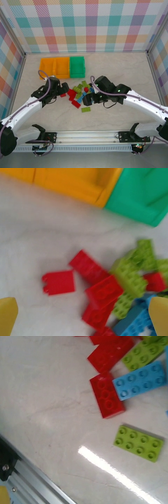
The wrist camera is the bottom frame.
### Camera view: the lone lime brick at [139, 443] left or right of the gripper?
right

### What's the along-axis gap between the gripper tips and the lone lime brick at [139, 443]? I need it in mm.
144 millimetres

